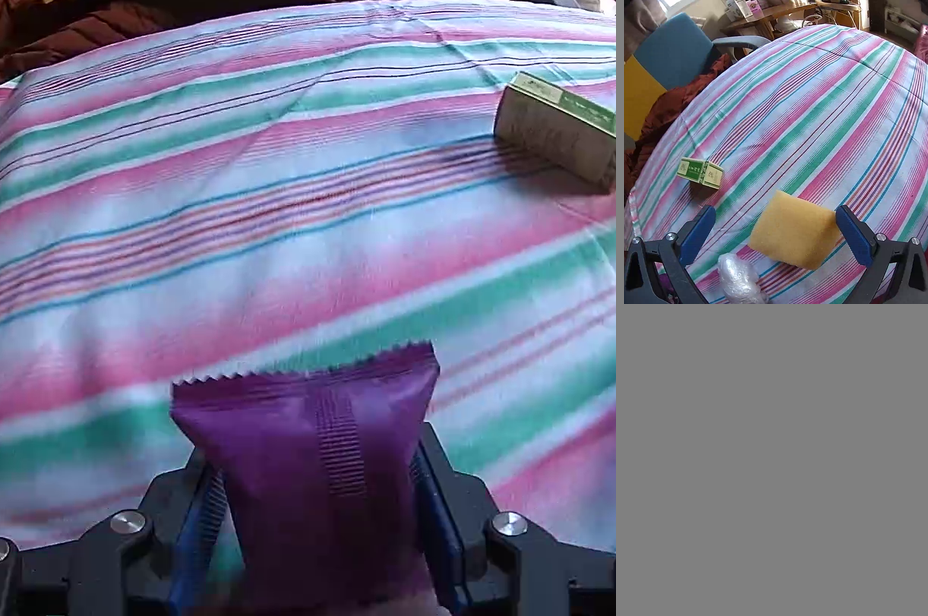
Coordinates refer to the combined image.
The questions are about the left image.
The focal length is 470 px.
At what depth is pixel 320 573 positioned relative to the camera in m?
0.089

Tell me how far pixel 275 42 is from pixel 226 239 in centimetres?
18.1

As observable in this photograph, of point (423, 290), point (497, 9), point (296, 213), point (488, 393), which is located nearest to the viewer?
point (488, 393)

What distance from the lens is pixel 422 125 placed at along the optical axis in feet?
0.716

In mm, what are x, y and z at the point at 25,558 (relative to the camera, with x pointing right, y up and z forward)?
(-53, -46, 66)

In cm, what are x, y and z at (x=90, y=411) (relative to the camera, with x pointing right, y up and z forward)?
(-6.6, -3.2, 12.9)

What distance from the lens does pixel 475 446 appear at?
0.411ft

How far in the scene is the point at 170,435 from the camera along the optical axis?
4.97 inches

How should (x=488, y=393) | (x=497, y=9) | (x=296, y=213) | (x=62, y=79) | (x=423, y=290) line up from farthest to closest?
(x=497, y=9), (x=62, y=79), (x=296, y=213), (x=423, y=290), (x=488, y=393)

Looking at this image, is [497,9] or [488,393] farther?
[497,9]

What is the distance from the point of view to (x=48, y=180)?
0.635ft

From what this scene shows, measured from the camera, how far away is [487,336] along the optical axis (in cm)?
14.8

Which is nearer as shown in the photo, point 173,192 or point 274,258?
point 274,258

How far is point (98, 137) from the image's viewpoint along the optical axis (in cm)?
21.3

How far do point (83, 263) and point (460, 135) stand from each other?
0.599 feet

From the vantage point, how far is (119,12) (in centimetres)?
35.1

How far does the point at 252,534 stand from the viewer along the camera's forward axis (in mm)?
87

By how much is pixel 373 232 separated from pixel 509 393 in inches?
3.07

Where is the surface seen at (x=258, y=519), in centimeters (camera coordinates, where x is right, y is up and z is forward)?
(-1.0, -4.2, 8.6)

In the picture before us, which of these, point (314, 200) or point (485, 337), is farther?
point (314, 200)

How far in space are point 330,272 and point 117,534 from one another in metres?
0.112

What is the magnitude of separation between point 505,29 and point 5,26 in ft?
1.631

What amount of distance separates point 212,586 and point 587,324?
0.495 feet
